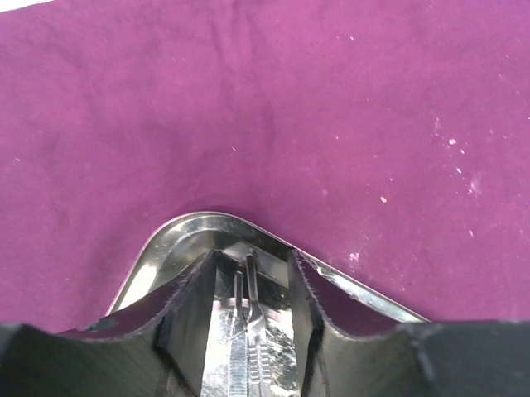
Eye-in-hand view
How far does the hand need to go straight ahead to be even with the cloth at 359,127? About 1.6 in
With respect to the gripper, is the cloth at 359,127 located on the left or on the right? Right
